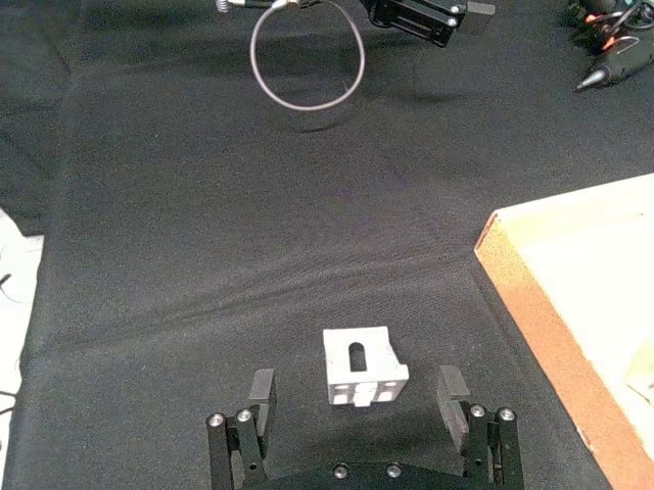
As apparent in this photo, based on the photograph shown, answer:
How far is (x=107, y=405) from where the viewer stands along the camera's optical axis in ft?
0.667

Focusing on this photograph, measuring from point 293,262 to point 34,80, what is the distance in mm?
841

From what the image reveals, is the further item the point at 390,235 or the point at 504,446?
the point at 390,235

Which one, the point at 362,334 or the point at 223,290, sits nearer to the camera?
the point at 362,334

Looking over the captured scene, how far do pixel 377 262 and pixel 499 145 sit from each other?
0.510 feet

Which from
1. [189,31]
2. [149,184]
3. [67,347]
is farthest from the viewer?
[189,31]

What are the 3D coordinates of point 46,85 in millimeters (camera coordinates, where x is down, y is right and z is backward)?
(-320, -555, -791)

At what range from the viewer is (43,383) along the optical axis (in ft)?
0.685

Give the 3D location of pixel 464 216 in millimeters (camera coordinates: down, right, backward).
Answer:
(-20, 96, -279)

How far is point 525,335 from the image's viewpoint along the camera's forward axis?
227mm

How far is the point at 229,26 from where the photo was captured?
0.410 m

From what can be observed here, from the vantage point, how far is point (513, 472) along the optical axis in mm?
116

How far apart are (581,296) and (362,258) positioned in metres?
0.135

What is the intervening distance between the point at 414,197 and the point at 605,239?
5.11 inches

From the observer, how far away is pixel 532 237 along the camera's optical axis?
257 millimetres

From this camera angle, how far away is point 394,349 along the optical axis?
0.735 feet

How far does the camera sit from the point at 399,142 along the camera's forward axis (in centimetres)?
31.9

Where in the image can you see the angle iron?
(362,364)
